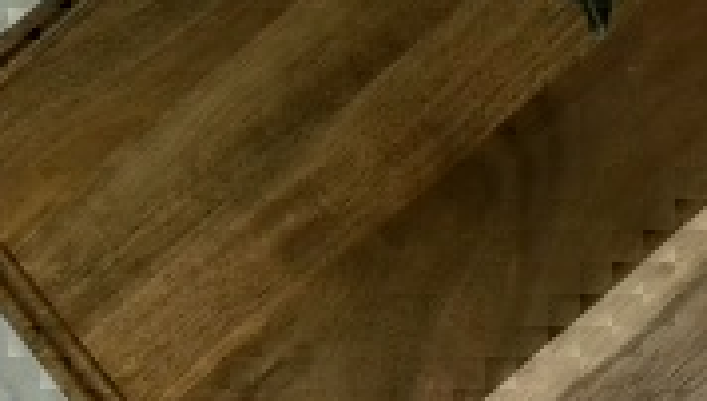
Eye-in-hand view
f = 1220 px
what's the real distance point (x=244, y=53) to the board at (x=486, y=303)
13.4 centimeters
What depth does the camera see point (x=506, y=37) at?
46.0 centimeters
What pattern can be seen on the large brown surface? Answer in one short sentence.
It has streaky grain lines running diagonally across it.
From the camera, how far is the board at (x=486, y=303)?
44.0 centimeters
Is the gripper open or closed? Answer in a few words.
It can't be told from this view.
Point (x=244, y=53) is how far from the camera?
47.9 centimeters
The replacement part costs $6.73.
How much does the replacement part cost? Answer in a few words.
$6.73
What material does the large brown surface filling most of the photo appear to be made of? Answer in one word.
Wood
